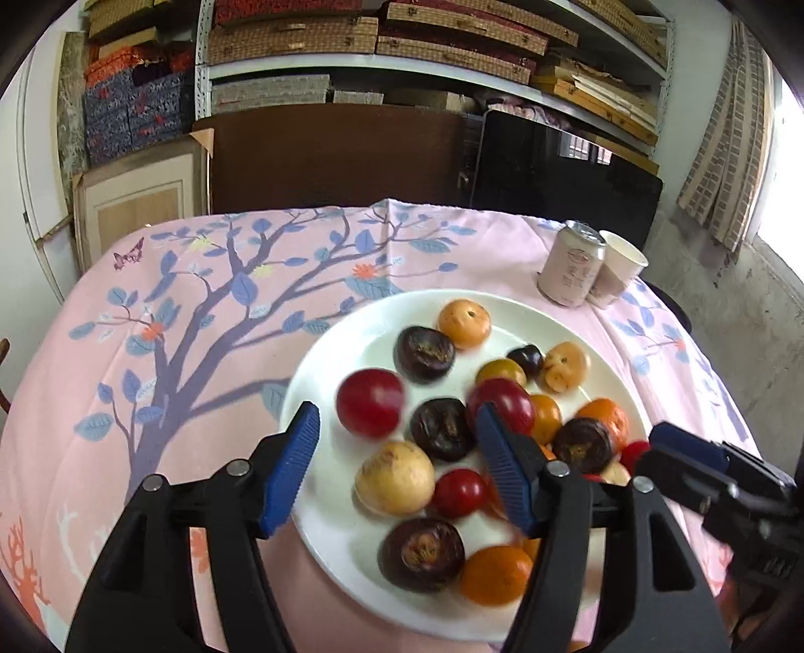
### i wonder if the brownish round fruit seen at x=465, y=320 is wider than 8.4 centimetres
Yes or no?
no

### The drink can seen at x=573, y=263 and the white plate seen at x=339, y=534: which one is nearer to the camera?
white plate

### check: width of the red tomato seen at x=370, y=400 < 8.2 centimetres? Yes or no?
yes

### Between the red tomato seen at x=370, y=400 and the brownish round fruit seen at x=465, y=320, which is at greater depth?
brownish round fruit

